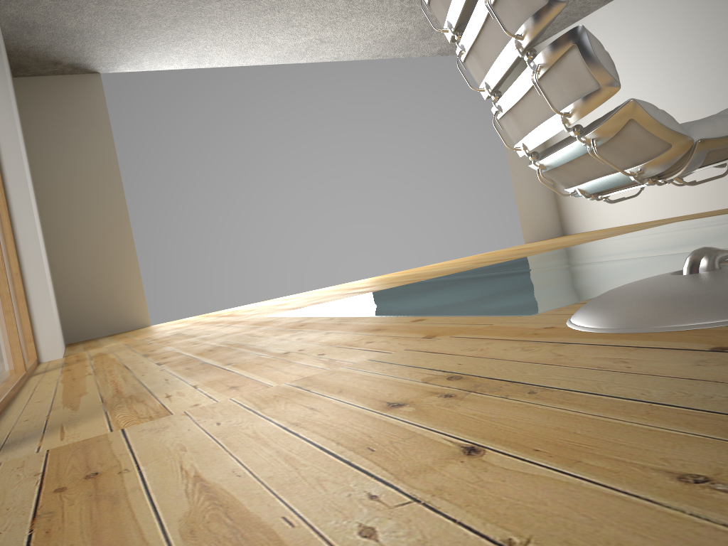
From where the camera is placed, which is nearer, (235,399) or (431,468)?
(431,468)

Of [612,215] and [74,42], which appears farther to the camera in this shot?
[612,215]

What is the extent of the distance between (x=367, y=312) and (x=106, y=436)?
157 cm

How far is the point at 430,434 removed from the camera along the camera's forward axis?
0.76 meters

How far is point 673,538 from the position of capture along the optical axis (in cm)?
42

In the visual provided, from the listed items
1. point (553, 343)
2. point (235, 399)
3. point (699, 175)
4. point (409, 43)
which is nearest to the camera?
point (553, 343)

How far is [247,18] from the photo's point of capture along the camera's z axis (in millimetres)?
5430

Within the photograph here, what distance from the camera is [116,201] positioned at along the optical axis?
234 inches

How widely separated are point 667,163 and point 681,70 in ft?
20.3

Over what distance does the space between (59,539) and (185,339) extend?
8.64 ft

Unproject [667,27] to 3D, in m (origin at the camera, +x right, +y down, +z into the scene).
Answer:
(3.07, -2.29, 6.38)

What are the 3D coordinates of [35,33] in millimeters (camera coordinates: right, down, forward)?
(-2554, -1717, 4894)

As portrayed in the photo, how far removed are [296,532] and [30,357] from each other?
11.2 ft

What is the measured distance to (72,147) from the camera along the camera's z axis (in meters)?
5.83

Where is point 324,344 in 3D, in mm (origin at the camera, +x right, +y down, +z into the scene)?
(-116, 265, 1848)

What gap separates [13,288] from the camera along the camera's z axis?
3.29 m

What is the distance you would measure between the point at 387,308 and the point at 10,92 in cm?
290

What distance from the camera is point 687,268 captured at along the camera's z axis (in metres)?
1.27

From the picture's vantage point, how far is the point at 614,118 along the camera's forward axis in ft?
3.35

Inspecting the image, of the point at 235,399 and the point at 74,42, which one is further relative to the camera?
the point at 74,42

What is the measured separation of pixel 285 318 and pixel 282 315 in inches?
10.9

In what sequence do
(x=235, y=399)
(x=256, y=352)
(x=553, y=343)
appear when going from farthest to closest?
(x=256, y=352) → (x=235, y=399) → (x=553, y=343)

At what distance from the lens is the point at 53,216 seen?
18.7 ft
